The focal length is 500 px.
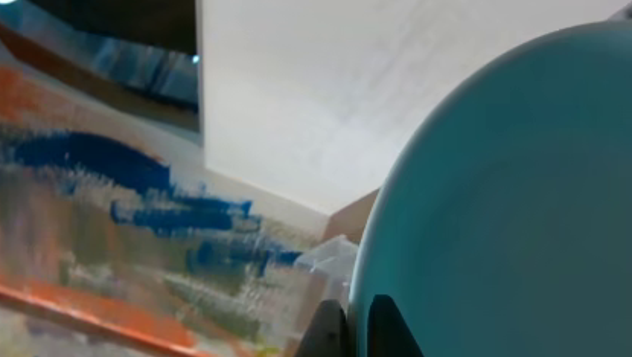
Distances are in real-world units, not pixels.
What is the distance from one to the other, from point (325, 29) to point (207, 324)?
2.988 feet

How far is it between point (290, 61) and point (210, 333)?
829 millimetres

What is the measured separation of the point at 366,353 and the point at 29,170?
4.296 ft

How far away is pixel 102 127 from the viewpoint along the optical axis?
4.095 ft

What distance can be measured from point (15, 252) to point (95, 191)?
0.676 ft

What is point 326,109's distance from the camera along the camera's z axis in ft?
2.25

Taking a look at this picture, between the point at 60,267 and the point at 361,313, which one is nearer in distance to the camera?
the point at 361,313

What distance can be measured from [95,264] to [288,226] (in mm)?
456

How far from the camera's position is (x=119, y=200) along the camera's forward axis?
1.23 meters

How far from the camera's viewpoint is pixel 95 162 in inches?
48.50

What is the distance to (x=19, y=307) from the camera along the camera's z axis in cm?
115.1

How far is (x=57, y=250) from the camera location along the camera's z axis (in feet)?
3.89

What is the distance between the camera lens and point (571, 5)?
1.143ft

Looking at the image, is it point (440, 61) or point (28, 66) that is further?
point (28, 66)

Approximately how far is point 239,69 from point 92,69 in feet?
2.48

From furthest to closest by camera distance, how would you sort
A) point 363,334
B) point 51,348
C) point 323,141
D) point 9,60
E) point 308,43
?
point 9,60 > point 51,348 > point 323,141 > point 308,43 > point 363,334

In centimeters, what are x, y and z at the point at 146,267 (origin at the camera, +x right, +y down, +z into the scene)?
(-39.5, 20.9, 121.5)

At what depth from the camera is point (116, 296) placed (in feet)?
3.91

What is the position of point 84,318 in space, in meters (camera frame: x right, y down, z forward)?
(-0.517, 0.312, 1.173)

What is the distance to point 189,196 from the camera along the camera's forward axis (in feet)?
4.14

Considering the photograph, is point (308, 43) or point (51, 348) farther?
point (51, 348)

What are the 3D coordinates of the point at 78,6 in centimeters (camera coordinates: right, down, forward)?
(-59.5, -43.3, 127.7)

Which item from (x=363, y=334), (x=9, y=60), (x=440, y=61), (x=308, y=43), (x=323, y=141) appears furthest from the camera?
(x=9, y=60)
